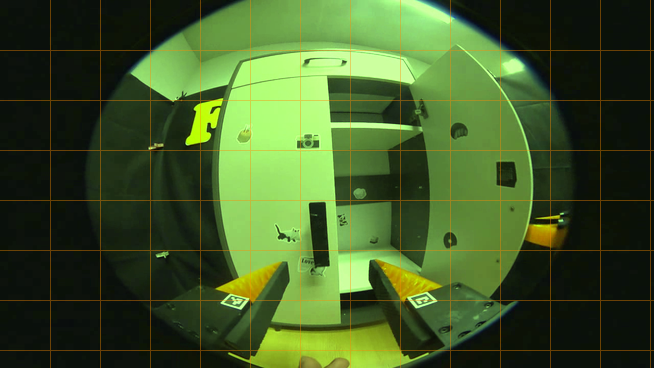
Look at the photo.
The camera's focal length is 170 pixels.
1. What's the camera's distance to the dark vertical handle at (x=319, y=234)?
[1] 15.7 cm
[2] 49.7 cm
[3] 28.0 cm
3
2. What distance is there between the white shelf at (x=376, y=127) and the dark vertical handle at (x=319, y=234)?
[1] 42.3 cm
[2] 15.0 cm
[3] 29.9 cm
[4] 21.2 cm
3
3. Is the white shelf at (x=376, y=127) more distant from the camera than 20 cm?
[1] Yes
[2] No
1
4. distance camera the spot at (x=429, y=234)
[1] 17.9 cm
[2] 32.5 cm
2
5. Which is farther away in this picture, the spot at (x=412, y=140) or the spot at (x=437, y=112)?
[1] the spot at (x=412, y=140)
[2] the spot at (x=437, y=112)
1
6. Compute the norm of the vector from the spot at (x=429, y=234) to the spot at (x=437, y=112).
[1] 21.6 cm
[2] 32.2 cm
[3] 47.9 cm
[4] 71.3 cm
2
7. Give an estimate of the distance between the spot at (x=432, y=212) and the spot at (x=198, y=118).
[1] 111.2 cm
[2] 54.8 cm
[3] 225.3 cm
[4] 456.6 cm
1
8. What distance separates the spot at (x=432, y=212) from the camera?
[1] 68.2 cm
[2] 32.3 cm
2
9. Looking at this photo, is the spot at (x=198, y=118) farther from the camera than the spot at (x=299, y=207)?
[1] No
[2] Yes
2
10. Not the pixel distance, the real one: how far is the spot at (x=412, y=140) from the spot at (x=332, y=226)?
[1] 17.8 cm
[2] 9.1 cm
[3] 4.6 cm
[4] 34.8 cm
4
